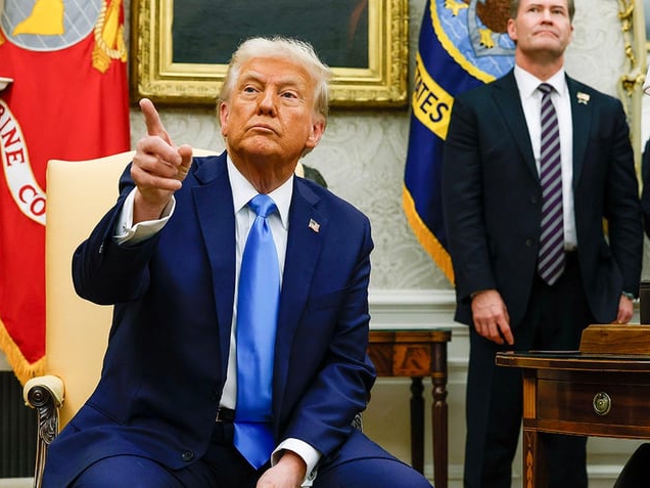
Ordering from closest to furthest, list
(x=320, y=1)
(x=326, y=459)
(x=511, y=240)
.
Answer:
(x=326, y=459) < (x=511, y=240) < (x=320, y=1)

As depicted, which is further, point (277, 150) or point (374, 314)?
point (374, 314)

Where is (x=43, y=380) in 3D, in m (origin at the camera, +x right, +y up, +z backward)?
(-0.70, -0.34, -2.89)

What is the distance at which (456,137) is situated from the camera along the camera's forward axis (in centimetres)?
433

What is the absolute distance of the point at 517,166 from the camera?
420cm

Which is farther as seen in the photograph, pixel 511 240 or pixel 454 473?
pixel 454 473

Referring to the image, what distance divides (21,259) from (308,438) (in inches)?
97.0

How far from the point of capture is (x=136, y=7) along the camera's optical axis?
16.1 ft

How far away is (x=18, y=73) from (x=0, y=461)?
1.57 meters

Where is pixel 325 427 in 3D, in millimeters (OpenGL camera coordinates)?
(1, -379, -2400)

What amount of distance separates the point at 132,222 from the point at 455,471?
319 cm

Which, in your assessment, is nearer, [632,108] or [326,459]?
[326,459]

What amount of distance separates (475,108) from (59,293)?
1.84 meters

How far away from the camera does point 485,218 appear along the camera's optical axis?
426cm

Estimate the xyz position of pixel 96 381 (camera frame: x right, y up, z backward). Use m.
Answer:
(-0.60, -0.36, -3.03)

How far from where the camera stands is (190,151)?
212cm

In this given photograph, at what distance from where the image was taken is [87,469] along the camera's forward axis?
7.29 ft

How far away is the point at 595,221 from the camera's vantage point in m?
4.24

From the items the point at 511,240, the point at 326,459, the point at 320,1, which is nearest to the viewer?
the point at 326,459

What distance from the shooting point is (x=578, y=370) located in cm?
277

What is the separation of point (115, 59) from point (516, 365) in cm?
238

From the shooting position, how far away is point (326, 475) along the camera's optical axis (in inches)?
94.0

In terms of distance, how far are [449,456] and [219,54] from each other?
2011mm
